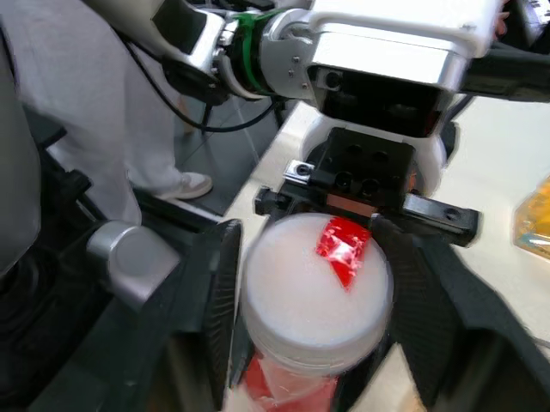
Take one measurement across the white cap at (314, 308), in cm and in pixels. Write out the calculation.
True span ≈ 4.3 cm
Opposite edges: (307, 374), (326, 215)
Span in the image = √((326 − 307)² + (374 − 215)²) = 160 px
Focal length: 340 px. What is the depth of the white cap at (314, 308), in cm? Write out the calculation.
Depth = focal length × true span ÷ span in the image = 340 × 4.3 ÷ 160 = 9.1 cm
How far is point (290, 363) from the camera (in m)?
0.09
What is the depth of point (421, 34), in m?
0.08
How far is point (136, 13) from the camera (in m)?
0.24
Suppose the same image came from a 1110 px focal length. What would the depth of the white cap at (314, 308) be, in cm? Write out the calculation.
Depth = focal length × true span ÷ span in the image = 1110 × 4.3 ÷ 160 = 29.8 cm
